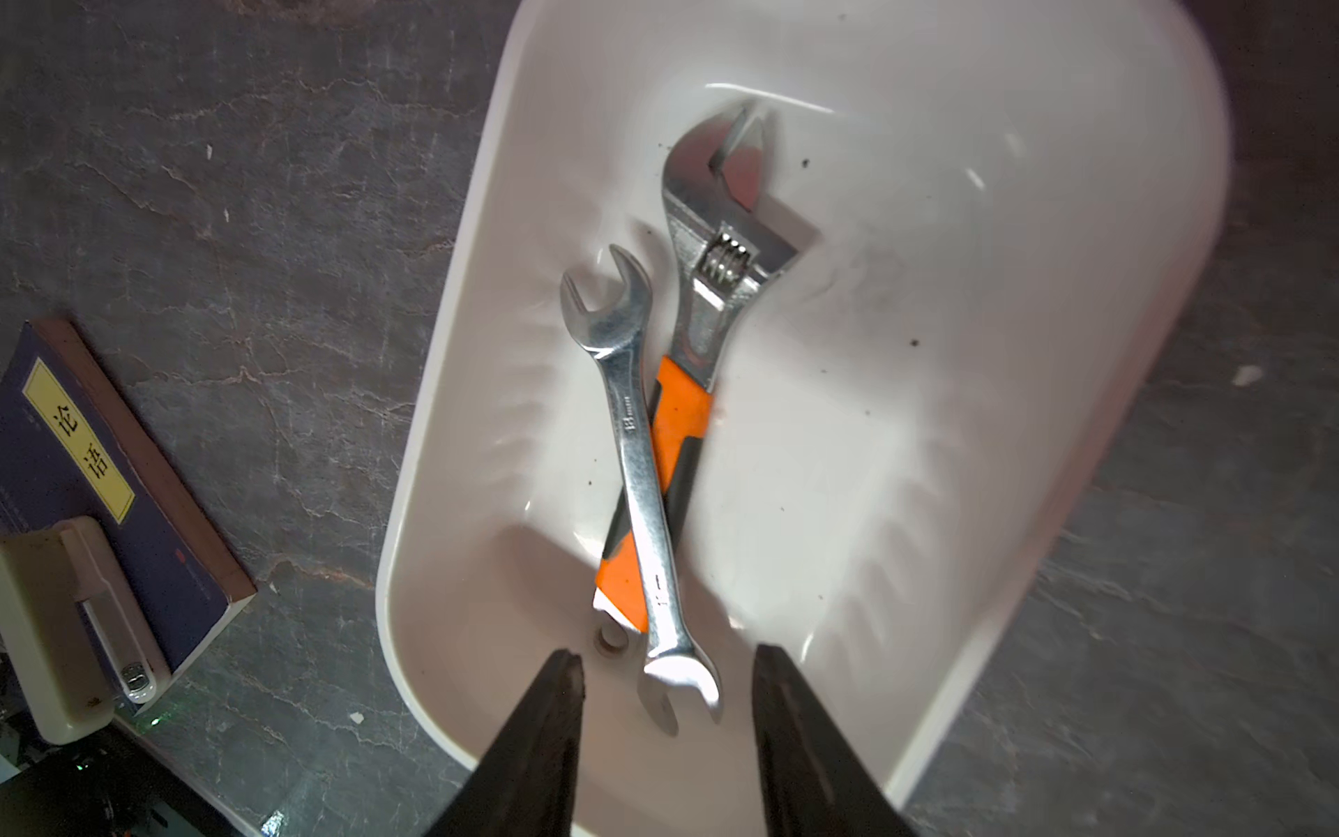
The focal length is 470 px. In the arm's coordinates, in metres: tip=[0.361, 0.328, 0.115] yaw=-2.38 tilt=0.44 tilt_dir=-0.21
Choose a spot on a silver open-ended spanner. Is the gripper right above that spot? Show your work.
Silver open-ended spanner: at (611, 329)
Going straight down, the gripper lands at: (726, 522)
Gap right in the image: about -0.041 m
Gap up in the image: about 0.071 m
Image right, in the arm's axes = (cos(yaw), sin(yaw)) = (cos(-2.38), sin(-2.38)) = (-0.724, -0.690)
Image up, in the arm's axes = (-sin(yaw), cos(yaw)) = (0.690, -0.724)
Move = gap right * image right + gap up * image up = -0.041 * (-0.724, -0.690) + 0.071 * (0.690, -0.724) = (0.079, -0.023) m
Goal = tip + move = (0.361, 0.328) + (0.079, -0.023) = (0.440, 0.305) m
Distance to move = sqrt(0.079^2 + (-0.023)^2) = 0.082 m
Lined up (within 0.02 m)? 0.082 >= 0.02, so no
